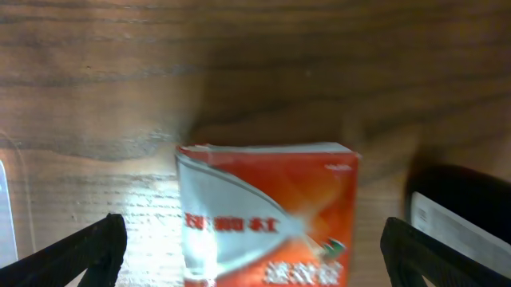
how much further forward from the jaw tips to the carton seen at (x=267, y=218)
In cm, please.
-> 0.7 centimeters
